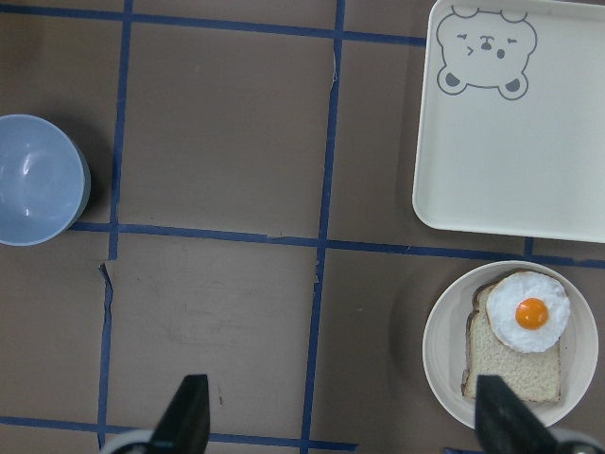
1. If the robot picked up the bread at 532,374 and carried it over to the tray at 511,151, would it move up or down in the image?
up
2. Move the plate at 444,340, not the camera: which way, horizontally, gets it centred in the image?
left
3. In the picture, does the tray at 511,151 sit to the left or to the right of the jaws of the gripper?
right
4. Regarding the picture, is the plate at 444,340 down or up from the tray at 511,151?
down
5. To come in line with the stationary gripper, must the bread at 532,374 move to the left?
yep
